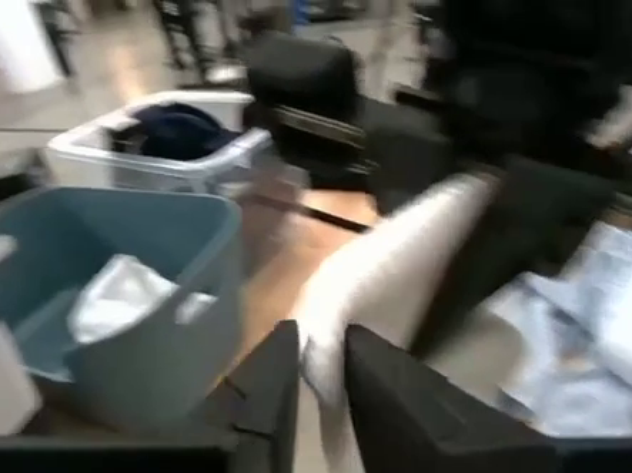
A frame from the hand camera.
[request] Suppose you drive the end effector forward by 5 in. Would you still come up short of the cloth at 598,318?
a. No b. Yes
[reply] b
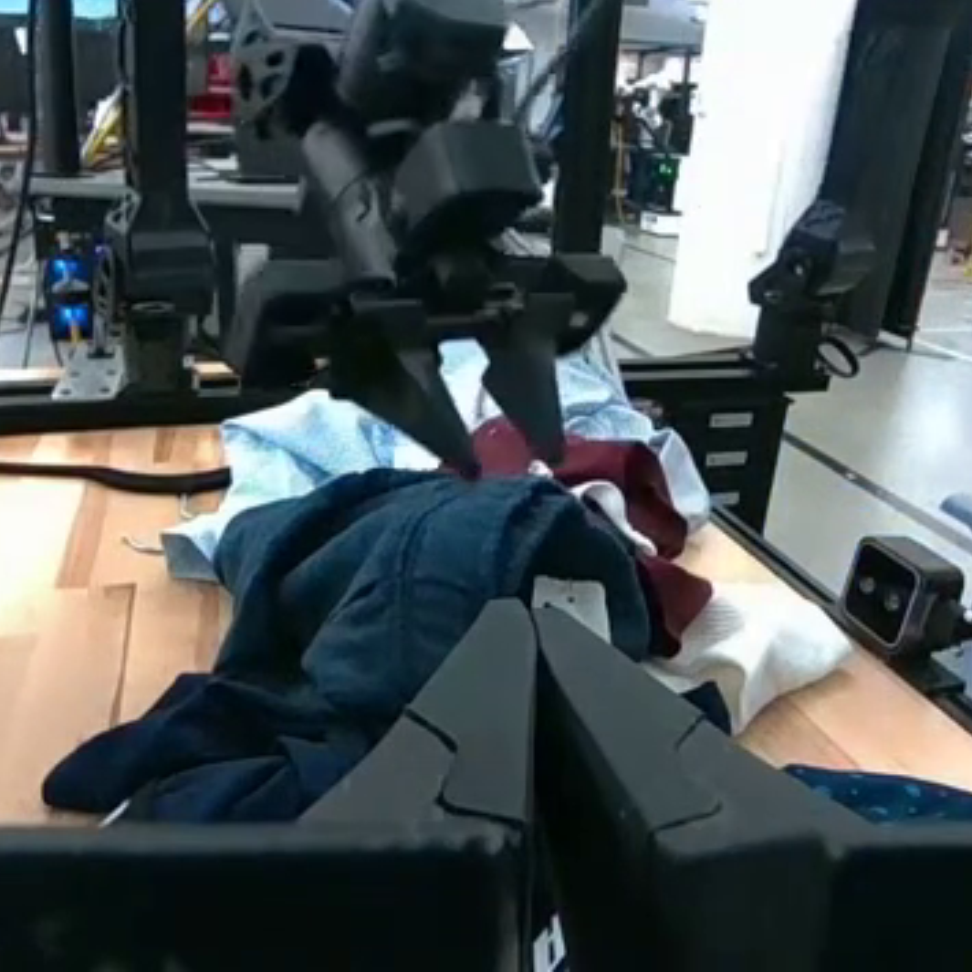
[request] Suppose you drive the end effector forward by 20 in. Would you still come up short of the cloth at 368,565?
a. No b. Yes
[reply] a
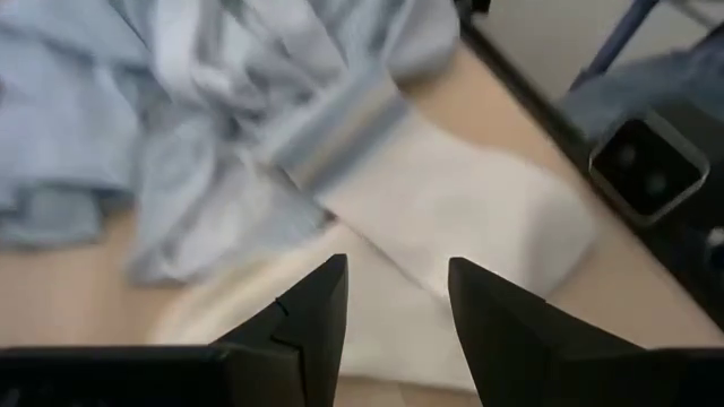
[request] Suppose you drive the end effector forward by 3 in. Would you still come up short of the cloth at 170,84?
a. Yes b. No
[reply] a
